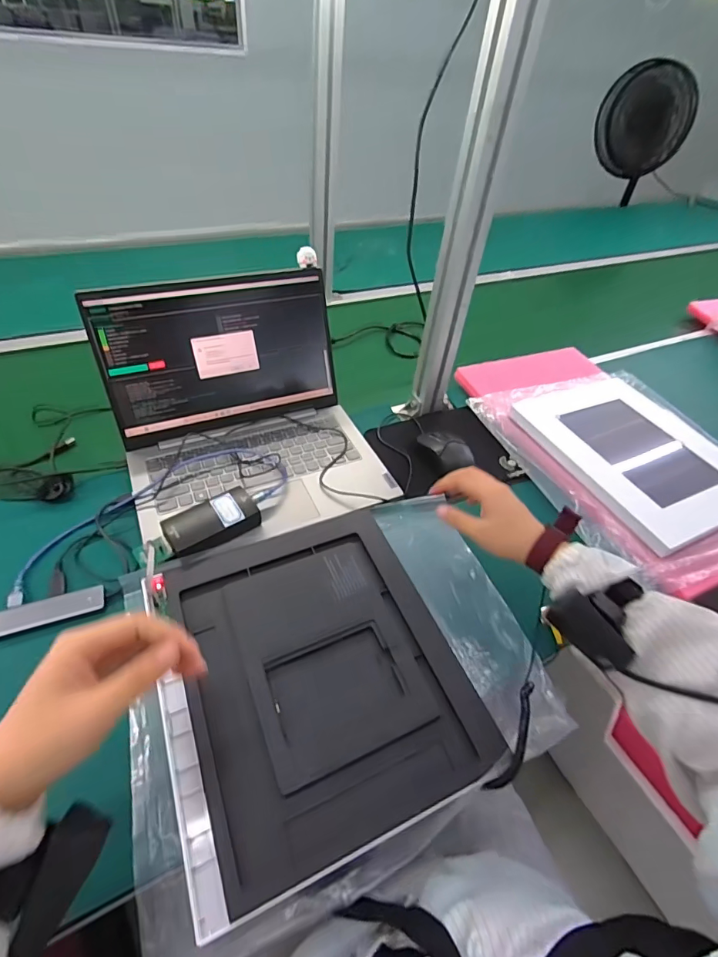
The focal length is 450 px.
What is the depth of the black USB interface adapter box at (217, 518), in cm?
52.7
